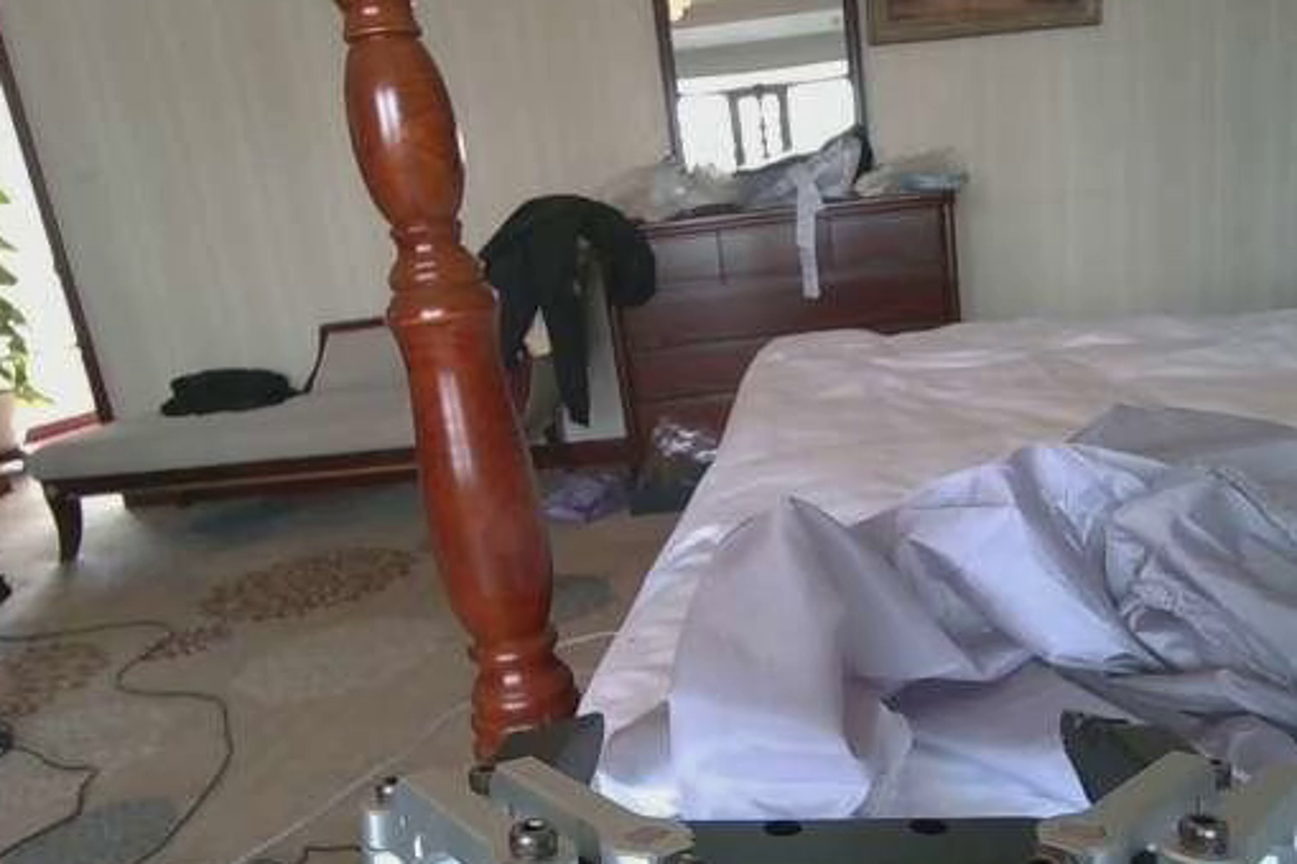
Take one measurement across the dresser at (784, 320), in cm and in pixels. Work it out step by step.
Real size ≈ 114.8 cm
Edges: (614, 341), (956, 299)
Size in pixels = √((956 − 614)² + (341 − 299)²) = 345 px
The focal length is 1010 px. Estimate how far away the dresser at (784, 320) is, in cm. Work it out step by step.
Distance from the camera = focal length × real size / size in pixels = 1010 × 114.8 / 345 = 336.1 cm
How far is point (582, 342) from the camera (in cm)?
307.6
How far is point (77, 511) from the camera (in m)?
3.403
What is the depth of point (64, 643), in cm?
258.9
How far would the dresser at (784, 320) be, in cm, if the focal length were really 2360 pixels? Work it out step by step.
Distance from the camera = focal length × real size / size in pixels = 2360 × 114.8 / 345 = 785.3 cm
